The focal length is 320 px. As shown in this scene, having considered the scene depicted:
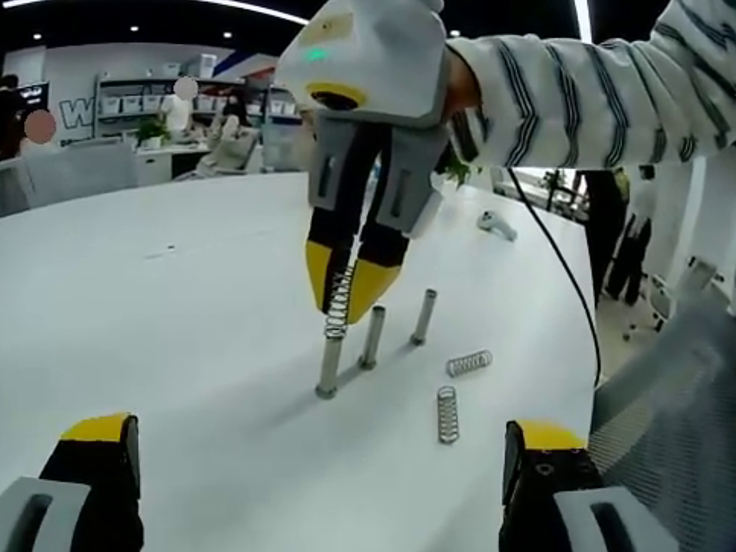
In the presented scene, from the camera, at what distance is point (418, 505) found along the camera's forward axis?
16.4 centimetres

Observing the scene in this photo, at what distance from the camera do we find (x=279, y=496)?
155 millimetres

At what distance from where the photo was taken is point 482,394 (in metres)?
0.27

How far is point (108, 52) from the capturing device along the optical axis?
9.889 feet

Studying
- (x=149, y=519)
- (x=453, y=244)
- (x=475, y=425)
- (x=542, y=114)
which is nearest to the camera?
(x=149, y=519)

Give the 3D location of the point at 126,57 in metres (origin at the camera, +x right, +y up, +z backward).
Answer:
(-3.892, 3.746, -3.292)

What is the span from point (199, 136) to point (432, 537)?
15.729ft

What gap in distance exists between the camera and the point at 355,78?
0.377ft

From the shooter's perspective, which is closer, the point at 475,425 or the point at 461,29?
the point at 475,425

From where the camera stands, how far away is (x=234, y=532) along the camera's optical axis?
4.89 inches

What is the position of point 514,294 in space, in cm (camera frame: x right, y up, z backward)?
(24.2, -3.0, -49.0)

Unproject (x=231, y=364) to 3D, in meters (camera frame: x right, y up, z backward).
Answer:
(-0.116, -0.077, -0.252)

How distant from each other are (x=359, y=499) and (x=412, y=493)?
0.115 feet

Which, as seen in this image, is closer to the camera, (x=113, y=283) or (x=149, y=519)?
(x=149, y=519)

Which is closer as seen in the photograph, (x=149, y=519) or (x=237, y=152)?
(x=149, y=519)

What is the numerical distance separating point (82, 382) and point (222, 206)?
0.60m

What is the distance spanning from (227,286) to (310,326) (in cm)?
12.8

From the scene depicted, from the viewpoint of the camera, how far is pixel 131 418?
0.266ft

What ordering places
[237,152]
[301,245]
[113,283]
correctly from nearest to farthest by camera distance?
[113,283] < [301,245] < [237,152]

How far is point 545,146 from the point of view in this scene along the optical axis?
19.4 cm

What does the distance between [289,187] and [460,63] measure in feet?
2.97

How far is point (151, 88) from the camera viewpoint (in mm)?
3859

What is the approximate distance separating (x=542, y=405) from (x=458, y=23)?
5106mm
